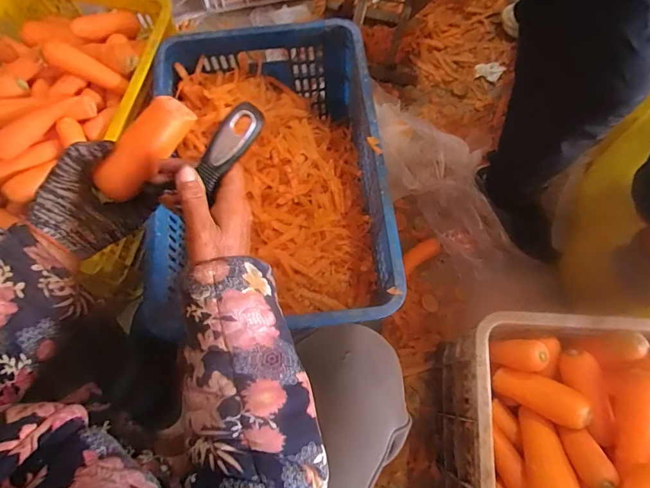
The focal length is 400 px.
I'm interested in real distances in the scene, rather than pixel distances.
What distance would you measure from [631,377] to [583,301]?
0.20 meters

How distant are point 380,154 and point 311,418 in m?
0.40

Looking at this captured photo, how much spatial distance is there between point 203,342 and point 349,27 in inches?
23.44

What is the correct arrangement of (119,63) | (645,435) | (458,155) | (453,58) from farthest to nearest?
(453,58) > (458,155) > (119,63) > (645,435)

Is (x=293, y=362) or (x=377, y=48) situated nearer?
(x=293, y=362)

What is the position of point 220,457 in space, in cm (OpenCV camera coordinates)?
(-8.2, 16.8, 31.4)

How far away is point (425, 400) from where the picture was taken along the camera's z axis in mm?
765

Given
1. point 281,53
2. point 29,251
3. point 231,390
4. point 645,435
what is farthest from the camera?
point 281,53

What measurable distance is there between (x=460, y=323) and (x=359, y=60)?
1.704ft

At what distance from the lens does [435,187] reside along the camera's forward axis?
2.698 feet

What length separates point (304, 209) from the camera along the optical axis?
74.3cm

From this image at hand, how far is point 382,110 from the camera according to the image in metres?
0.92

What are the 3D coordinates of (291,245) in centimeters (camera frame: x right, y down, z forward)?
(-5.9, 0.3, 72.0)

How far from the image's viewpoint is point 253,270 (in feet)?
1.15

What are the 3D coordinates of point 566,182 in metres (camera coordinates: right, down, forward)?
(0.474, -0.120, 0.786)

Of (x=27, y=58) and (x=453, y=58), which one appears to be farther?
(x=453, y=58)

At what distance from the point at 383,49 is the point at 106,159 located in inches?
32.68

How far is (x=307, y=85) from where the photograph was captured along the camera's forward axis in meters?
0.83

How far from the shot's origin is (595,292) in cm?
65.6

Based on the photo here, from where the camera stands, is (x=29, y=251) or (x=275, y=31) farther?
(x=275, y=31)

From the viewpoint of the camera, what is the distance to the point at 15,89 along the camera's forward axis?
0.64 m

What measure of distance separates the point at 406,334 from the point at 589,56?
520 mm

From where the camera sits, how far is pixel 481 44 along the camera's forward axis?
39.81 inches
